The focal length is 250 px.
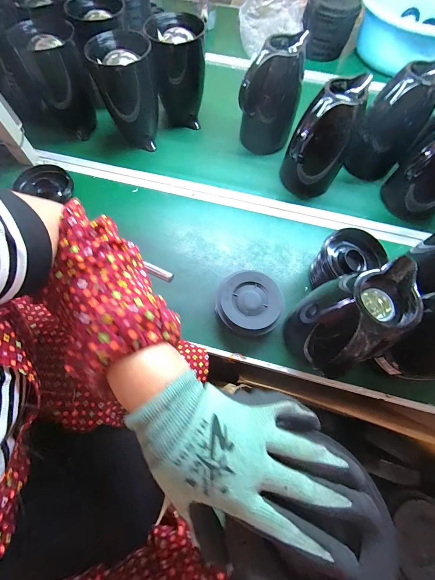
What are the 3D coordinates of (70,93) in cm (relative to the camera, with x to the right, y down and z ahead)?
(-36.2, -48.3, 59.7)

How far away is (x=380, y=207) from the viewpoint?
1.992 feet

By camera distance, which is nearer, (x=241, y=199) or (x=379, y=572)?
(x=379, y=572)

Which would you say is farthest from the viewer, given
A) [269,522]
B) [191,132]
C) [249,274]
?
[191,132]

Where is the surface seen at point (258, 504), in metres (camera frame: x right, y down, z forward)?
(0.028, 0.148, 0.175)

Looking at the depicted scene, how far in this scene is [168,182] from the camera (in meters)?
0.596

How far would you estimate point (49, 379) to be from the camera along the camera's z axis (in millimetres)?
327

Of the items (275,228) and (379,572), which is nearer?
(379,572)

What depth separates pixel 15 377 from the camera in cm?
23.0

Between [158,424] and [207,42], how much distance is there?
4.194 ft

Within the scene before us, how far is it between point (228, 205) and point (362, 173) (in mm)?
359

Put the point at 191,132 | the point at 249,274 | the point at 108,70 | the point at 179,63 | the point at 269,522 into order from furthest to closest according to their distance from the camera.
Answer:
the point at 191,132
the point at 179,63
the point at 108,70
the point at 249,274
the point at 269,522

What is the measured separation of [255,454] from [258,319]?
26.6 cm

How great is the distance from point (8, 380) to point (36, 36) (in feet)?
2.371

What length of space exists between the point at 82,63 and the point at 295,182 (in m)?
0.546

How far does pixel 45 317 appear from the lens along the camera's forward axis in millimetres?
368

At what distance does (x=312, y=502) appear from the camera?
17.8cm

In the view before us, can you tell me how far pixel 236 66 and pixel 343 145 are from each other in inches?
20.46

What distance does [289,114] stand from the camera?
61.1 cm

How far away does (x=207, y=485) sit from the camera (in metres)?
0.177

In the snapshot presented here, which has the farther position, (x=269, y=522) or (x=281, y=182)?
(x=281, y=182)

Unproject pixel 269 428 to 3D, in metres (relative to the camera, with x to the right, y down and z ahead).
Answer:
(0.041, 0.108, 0.199)

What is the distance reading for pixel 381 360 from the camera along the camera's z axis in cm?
41.6
